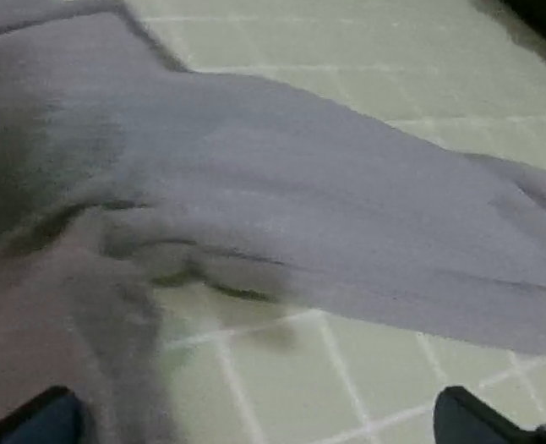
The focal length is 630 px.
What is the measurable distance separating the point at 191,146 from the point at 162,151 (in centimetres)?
1.2

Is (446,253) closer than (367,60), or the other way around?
(446,253)

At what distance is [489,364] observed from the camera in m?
0.236

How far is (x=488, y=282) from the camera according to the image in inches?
10.21

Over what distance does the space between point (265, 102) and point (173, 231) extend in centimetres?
6.3

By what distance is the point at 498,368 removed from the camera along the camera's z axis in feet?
0.775

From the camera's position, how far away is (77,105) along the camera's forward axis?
18.5cm

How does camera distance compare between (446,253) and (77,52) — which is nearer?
(77,52)

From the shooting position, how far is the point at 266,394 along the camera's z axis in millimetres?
202

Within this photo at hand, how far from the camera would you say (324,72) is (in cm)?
33.1

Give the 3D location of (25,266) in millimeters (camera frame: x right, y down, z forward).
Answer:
(-77, 14, 184)

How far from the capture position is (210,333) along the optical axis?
0.690 ft

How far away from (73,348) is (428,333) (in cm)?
13.6

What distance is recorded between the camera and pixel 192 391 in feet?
0.639

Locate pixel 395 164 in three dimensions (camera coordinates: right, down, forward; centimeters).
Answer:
(5.4, -2.5, 27.2)

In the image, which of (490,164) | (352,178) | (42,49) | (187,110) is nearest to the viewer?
(42,49)

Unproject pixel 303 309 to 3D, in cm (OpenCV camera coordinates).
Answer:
(1.1, 3.2, 22.8)

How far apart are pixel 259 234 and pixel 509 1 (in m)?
0.371

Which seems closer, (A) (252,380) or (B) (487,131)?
(A) (252,380)

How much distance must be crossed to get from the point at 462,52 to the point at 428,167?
6.16 inches

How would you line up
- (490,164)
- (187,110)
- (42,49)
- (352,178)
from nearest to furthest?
1. (42,49)
2. (187,110)
3. (352,178)
4. (490,164)

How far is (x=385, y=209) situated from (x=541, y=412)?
106 millimetres

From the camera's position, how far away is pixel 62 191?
19.7 centimetres
